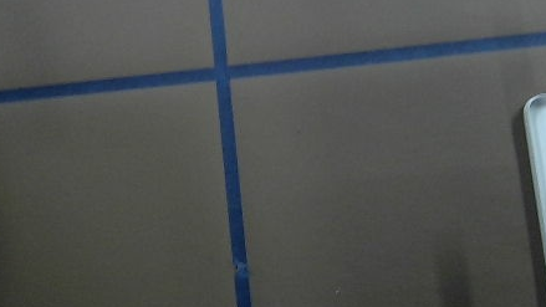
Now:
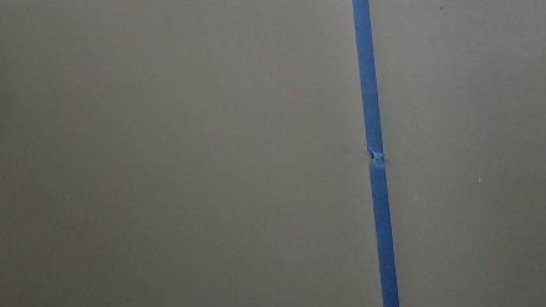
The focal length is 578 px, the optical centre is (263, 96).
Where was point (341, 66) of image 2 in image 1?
[209, 183]
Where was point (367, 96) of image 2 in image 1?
[232, 210]
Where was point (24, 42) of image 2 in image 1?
out of view
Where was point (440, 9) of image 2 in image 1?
[298, 132]
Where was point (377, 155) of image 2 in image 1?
[241, 266]
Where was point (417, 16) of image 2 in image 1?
[277, 139]
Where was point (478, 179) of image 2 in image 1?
[334, 290]
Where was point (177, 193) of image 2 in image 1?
[65, 296]
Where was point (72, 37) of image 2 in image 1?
out of view
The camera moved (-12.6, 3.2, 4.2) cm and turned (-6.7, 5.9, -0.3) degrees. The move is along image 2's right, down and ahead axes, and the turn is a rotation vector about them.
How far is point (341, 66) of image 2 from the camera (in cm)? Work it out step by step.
Match in image 1: (209, 183)
Lens distortion: small
Corrected for the turn = (209, 183) rotated by (6.7, -5.9, 0.3) degrees = (149, 115)
Shift in x = 149 - 341 = -192 px
Pixels from centre = 149 - 263 = -114 px
Depth = (focal length * move right - pixels from centre * move ahead) / shift = (578 * (-12.6) - (-114) * 4.2) / (-192) = (-7282.8 - (-478.8)) / (-192) = -6804 / (-192) = 35.4 cm
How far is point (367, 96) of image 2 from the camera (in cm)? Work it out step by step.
Match in image 1: (232, 210)
Lens distortion: small
Corrected for the turn = (232, 210) rotated by (6.7, -5.9, 0.3) degrees = (172, 142)
Shift in x = 172 - 367 = -195 px
Pixels from centre = 172 - 263 = -91 px
Depth = (focal length * move right - pixels from centre * move ahead) / shift = (578 * (-12.6) - (-91) * 4.2) / (-195) = (-7282.8 - (-382.2)) / (-195) = -6900.6 / (-195) = 35.4 cm
